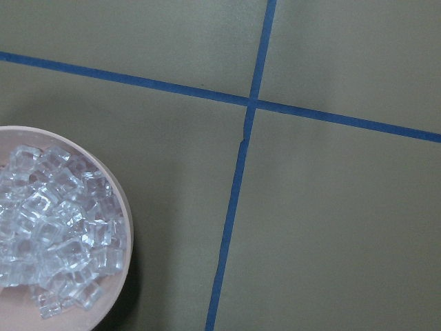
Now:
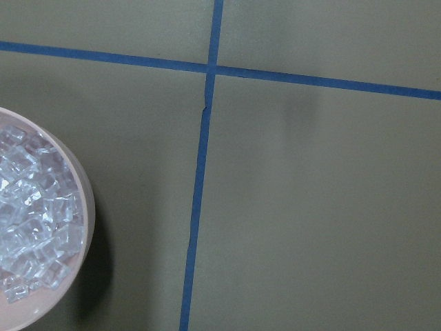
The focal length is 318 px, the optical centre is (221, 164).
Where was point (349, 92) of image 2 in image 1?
[385, 135]
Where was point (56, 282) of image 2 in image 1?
[89, 302]
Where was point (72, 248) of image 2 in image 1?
[107, 271]
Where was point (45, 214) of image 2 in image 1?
[85, 236]
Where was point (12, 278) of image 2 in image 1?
[45, 294]
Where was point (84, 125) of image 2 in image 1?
[124, 148]
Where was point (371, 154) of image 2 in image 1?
[402, 197]
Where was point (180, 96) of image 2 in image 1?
[219, 126]
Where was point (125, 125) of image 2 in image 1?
[164, 150]
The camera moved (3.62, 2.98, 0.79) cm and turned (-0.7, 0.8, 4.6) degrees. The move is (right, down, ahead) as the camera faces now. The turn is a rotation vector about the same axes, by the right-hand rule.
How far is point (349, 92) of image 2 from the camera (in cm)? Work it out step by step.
Same point in image 1: (385, 135)
Lens distortion: small
With the camera's turn undone = (385, 135) rotated by (0.7, -0.8, -4.6) degrees = (377, 118)
Parallax in x = 377 - 349 = 28 px
Pixels from centre = 377 - 221 = 156 px
Depth = (focal length · move right - pixels from centre · move ahead) / parallax = (318 · 3.62 - 156 · 0.79) / 28 = (1151.16 - 123.24) / 28 = 1027.92 / 28 = 36.7 cm
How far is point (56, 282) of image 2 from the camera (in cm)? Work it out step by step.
Same point in image 1: (89, 302)
Lens distortion: small
With the camera's turn undone = (89, 302) rotated by (0.7, -0.8, -4.6) degrees = (96, 308)
Parallax in x = 96 - 56 = 40 px
Pixels from centre = 96 - 221 = -125 px
Depth = (focal length · move right - pixels from centre · move ahead) / parallax = (318 · 3.62 - (-125) · 0.79) / 40 = (1151.16 - (-98.75)) / 40 = 1249.91 / 40 = 31.2 cm
